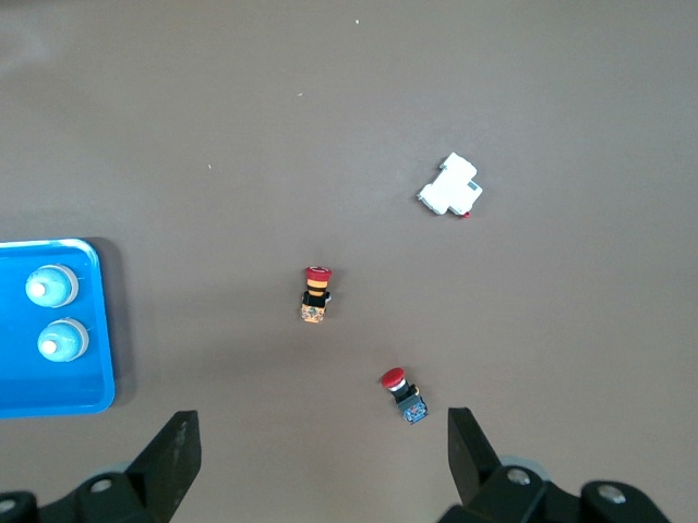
Checking: how far is the spot at pixel <323, 500> from the spot at pixel <166, 342> in meters? Answer: 0.352
I want to know how far the spot at pixel <166, 342> is from the camera. Answer in meters. Answer: 0.644
Report the depth value at the spot at pixel <555, 250>. Answer in meters. Answer: 0.618
What distance is the spot at pixel <389, 289> from the camera at in meters? Answer: 0.629
